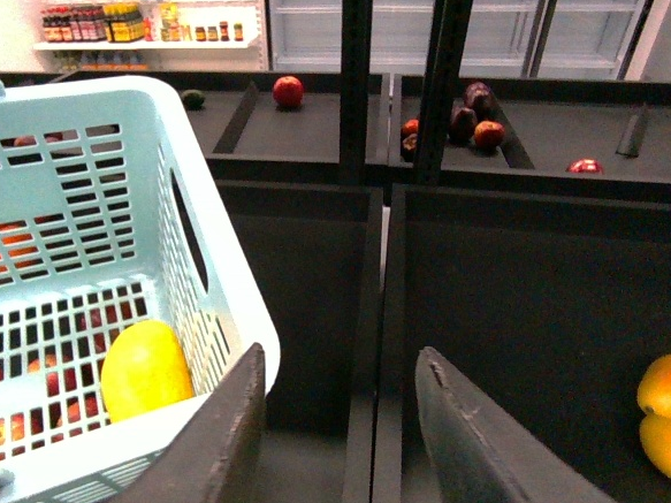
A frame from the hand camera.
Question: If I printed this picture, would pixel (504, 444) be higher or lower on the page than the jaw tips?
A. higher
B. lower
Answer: B

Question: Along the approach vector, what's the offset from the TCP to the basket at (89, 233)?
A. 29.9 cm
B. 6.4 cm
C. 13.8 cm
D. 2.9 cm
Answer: A

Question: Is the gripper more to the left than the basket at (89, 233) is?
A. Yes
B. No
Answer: B

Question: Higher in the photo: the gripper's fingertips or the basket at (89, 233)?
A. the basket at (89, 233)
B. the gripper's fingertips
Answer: A

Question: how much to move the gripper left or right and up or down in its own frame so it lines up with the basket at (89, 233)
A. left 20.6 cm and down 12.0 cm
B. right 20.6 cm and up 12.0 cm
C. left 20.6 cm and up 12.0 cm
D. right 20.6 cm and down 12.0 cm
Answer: A

